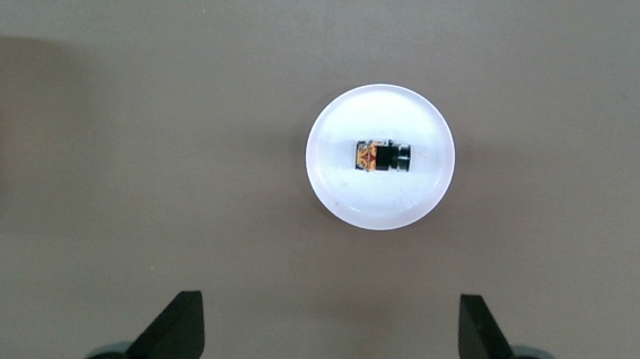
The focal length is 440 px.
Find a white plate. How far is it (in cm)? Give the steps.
Position in the image: (379, 200)
Edges: (306, 156), (454, 156)
Apparent size = 454 − 306 = 148 px
True size ≈ 18.5 cm
Depth = focal length × true size / apparent size = 440 × 18.5 / 148 = 55.0 cm
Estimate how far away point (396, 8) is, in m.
0.531
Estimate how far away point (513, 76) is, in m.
0.542
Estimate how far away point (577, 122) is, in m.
0.550
